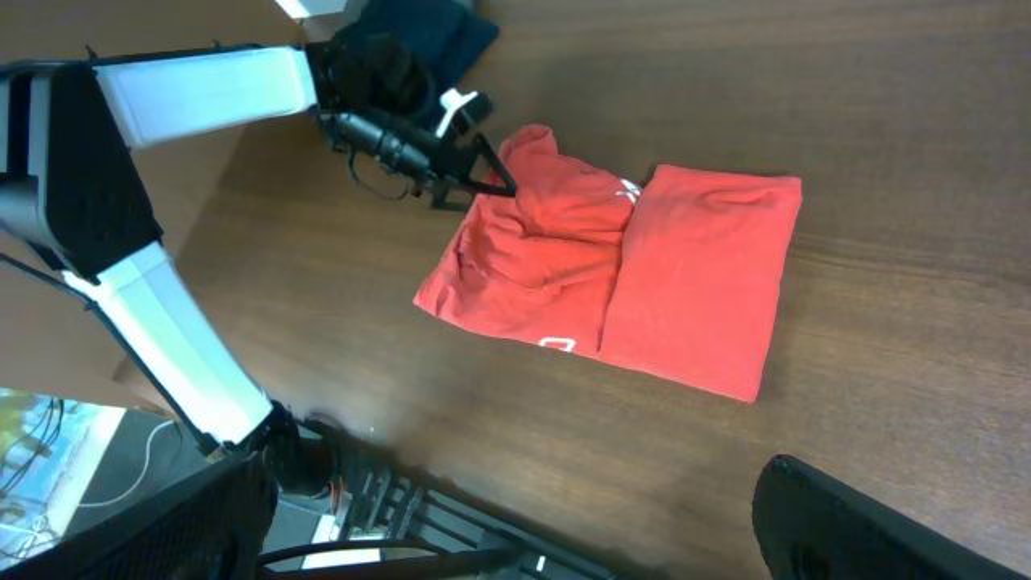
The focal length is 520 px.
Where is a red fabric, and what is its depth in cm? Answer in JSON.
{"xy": [600, 268], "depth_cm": 57.0}
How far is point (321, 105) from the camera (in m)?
0.505
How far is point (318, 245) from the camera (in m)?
0.805
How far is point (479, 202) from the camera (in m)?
0.655
